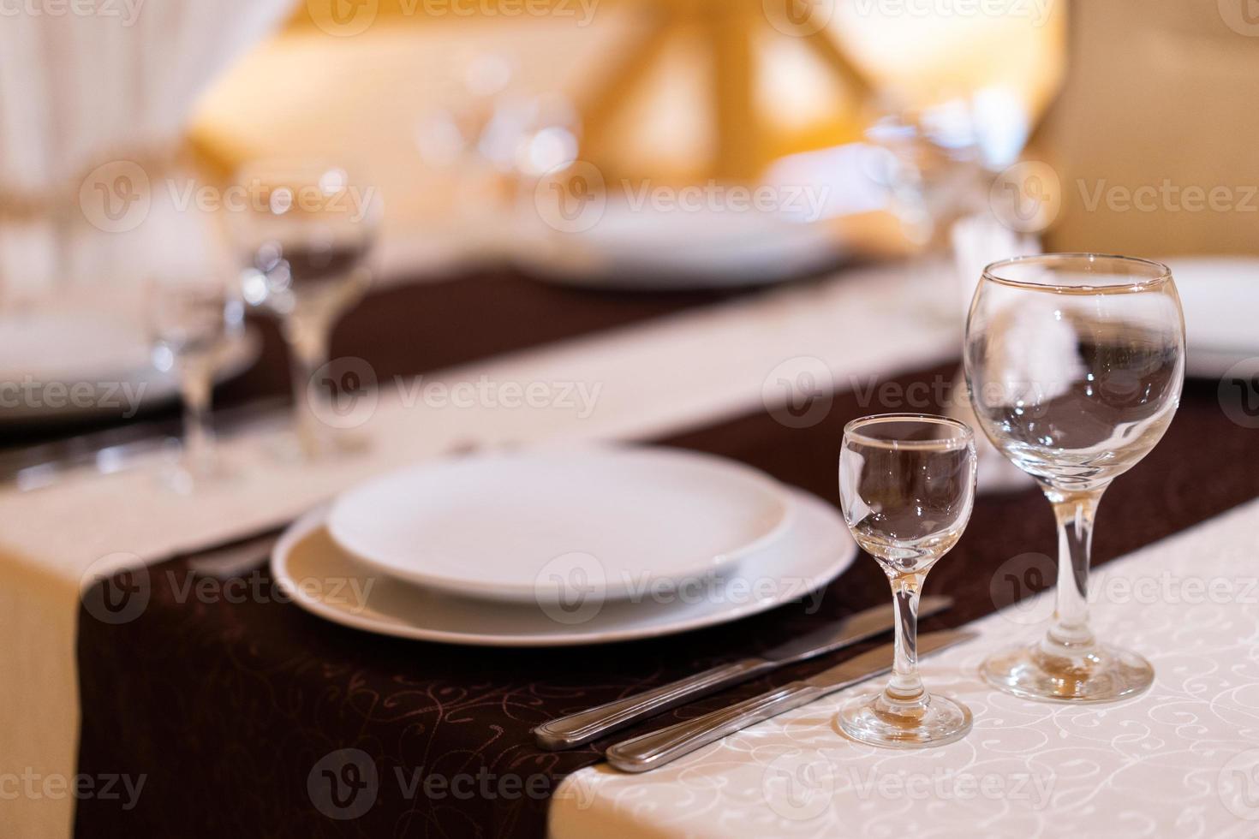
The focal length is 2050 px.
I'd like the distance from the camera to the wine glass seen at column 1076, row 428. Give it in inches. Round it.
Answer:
30
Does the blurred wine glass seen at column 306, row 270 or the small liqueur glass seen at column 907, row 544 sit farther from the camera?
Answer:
blurred wine glass
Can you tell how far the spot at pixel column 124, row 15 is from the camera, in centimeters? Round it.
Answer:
134
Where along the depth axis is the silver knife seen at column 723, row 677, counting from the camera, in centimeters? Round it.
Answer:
77
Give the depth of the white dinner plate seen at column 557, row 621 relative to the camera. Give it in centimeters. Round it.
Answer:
80
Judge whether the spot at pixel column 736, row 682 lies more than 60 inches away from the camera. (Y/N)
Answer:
N
